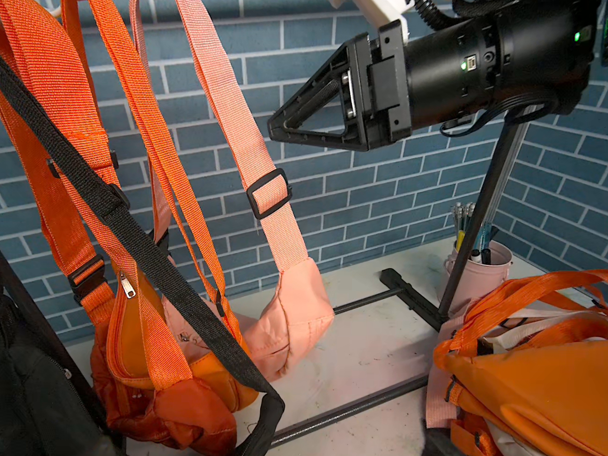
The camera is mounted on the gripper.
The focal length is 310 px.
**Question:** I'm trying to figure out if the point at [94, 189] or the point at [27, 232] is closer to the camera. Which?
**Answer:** point at [94, 189]

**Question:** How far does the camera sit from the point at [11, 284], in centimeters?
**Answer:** 23.6

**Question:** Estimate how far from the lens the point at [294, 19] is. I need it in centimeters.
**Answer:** 52.2

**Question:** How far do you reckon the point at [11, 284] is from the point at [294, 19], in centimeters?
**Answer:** 50.4

